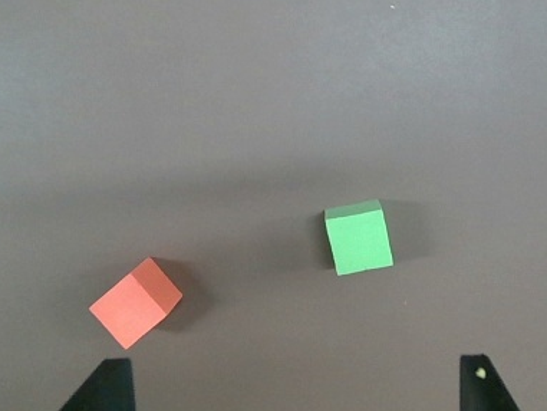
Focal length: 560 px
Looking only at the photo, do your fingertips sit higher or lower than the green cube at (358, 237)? The fingertips are lower in the photo.
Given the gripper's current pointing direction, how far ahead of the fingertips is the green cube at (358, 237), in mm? Estimated 395 mm.
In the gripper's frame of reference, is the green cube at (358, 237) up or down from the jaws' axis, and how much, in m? Move 0.063 m down.
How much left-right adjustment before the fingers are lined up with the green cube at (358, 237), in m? About 0.038 m right.
